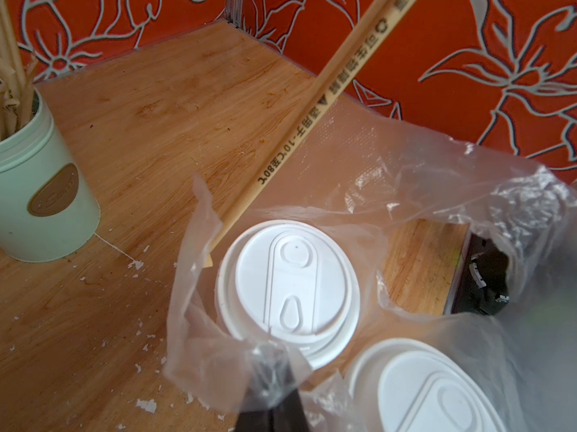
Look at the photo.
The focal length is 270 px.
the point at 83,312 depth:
27.5 cm
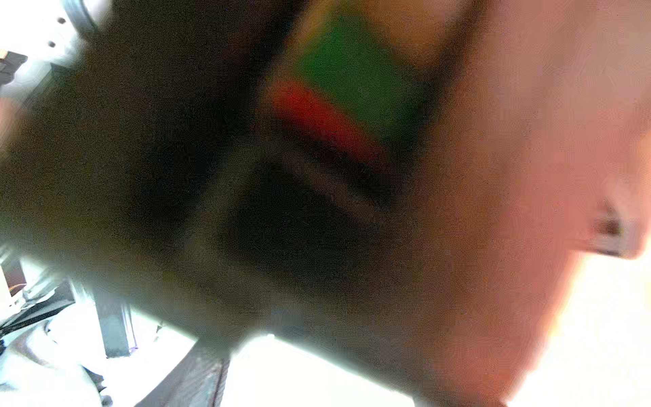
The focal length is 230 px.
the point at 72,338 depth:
52.8 cm
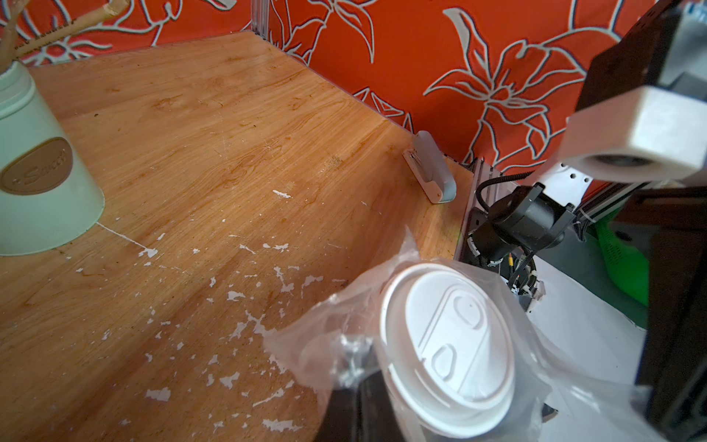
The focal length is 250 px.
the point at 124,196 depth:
31.0 cm
